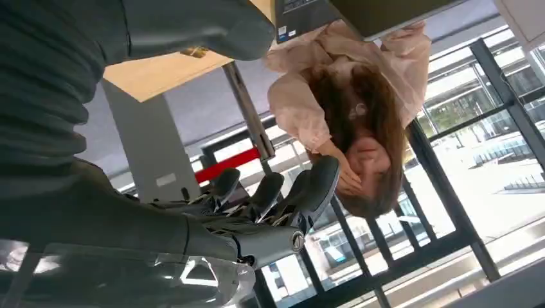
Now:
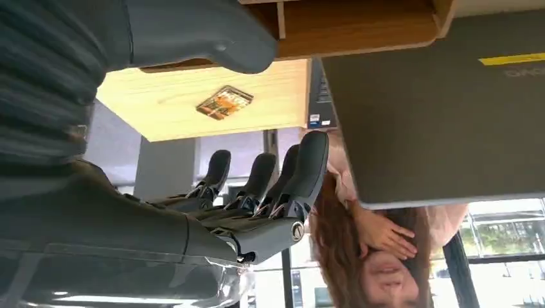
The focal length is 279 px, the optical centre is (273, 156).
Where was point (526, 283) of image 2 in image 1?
[476, 148]
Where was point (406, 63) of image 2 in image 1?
out of view
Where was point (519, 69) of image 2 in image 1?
out of view
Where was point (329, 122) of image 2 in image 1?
[294, 32]
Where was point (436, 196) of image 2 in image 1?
[407, 19]
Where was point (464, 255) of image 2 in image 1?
[425, 136]
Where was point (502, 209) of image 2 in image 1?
[447, 90]
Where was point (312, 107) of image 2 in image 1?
[279, 19]
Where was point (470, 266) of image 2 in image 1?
[431, 144]
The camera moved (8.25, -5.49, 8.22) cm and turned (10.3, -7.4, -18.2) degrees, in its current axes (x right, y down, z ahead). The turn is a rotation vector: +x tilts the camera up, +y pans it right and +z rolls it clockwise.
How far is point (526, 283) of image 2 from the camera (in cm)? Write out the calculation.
Same point in image 1: (476, 148)
Lens distortion: small
With the camera's turn undone = (476, 148) rotated by (-10.3, 7.4, 18.2) degrees = (528, 280)
Parallax in y = 280 - 283 = -3 px, too small to triangulate
Depth: about 304.5 cm
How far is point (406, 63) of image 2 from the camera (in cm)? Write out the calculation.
Same point in image 1: out of view, so can't triangulate
Depth: about 26.5 cm
